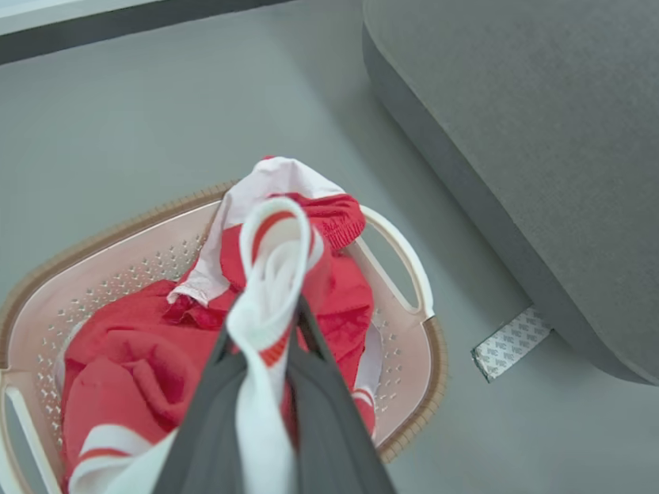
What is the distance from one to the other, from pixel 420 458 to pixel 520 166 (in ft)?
1.048

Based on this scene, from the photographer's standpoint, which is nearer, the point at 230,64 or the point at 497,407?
the point at 497,407

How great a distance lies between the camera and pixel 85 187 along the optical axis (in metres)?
0.424

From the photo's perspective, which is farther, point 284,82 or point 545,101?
point 284,82

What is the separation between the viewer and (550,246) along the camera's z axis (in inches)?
16.90

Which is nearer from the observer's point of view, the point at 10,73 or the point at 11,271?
the point at 11,271

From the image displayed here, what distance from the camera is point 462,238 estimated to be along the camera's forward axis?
1.853ft

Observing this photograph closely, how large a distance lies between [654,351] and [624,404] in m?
0.188

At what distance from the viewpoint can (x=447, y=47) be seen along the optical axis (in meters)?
0.434

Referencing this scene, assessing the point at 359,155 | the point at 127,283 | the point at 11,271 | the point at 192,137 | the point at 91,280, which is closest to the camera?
the point at 91,280

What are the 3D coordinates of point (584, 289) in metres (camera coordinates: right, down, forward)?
(0.249, 0.043, 0.419)

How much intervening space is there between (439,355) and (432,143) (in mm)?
298

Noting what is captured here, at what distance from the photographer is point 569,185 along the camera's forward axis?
1.280 ft

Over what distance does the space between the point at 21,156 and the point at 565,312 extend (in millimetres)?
651

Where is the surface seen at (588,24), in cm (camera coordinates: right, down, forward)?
(20.0, -17.4, 33.8)

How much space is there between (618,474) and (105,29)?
2.859 ft

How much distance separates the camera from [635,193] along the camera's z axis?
0.352m

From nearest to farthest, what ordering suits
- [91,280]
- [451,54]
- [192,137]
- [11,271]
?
[91,280] → [11,271] → [451,54] → [192,137]

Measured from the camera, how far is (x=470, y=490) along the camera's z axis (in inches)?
16.57

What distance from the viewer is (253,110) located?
0.550m

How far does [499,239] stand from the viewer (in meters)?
0.495

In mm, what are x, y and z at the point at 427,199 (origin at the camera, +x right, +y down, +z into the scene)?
(134, -65, 575)

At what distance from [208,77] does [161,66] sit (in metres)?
0.068
